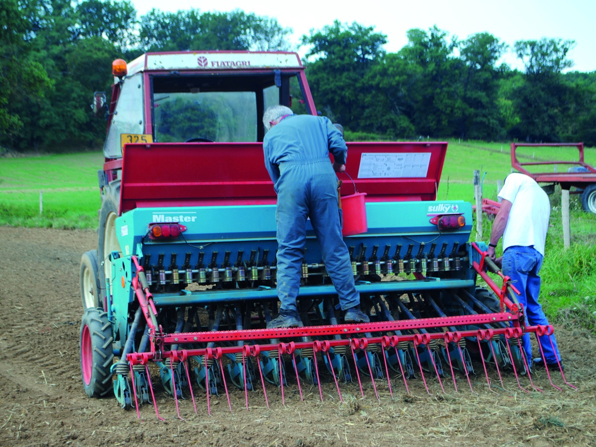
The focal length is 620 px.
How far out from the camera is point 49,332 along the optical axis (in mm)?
6233

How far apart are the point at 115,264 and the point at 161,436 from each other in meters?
1.72

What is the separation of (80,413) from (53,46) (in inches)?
2442

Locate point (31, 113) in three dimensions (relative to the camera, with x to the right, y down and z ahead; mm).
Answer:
(-22149, -9139, 51151)

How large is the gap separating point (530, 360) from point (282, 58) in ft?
11.1

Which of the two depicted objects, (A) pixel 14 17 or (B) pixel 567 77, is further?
(B) pixel 567 77

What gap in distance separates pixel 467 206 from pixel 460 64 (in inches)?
2538

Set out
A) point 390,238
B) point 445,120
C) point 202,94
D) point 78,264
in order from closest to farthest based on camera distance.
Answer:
1. point 390,238
2. point 202,94
3. point 78,264
4. point 445,120

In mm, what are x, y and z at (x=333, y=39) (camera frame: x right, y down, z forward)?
(3697, -18904, 63361)

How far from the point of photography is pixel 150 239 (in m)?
4.22

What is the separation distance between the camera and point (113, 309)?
4.69 metres

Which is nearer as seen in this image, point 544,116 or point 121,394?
point 121,394

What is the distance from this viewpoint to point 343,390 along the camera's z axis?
4.16m

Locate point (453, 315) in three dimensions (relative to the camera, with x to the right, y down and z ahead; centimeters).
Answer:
(129, 76, 507)

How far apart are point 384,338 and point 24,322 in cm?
429

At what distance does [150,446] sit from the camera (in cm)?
324

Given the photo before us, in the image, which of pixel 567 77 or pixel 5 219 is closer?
pixel 5 219

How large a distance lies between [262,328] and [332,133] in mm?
1712

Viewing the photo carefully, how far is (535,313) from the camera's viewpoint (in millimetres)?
4825

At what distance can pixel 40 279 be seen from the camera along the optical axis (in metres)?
9.23

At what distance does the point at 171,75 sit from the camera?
18.0 ft

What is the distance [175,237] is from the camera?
13.9 ft

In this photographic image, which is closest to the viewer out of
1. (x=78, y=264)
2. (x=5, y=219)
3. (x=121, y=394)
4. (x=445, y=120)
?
(x=121, y=394)
